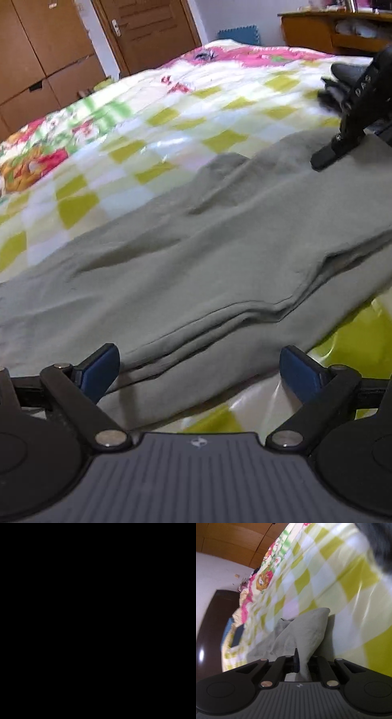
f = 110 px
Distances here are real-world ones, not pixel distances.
Compute the norm of the vector from pixel (380,655) to pixel (382,559).
Estimated: 4.3 inches.
Compute the norm of the vector from pixel (350,613) to pixel (354,670).
Estimated: 3.3 inches.
Compute the norm of the vector from pixel (247,561) to pixel (369,591).
Estimated: 102.3 inches.
